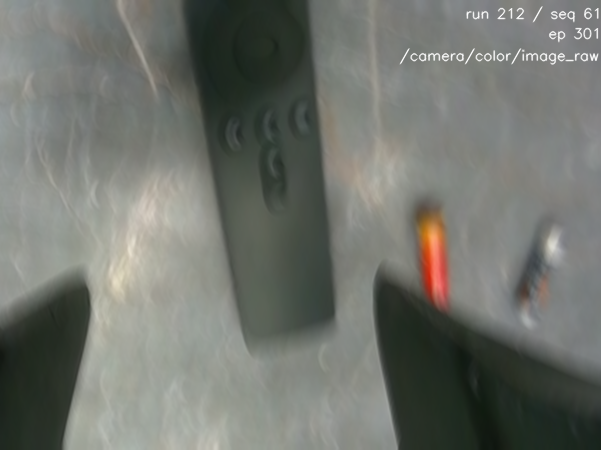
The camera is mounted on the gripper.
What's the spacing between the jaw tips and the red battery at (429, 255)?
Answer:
11.3 cm.
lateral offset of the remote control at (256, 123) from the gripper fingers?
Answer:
Right 0.9 cm.
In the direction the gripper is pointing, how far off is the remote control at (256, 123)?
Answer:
5.9 cm.
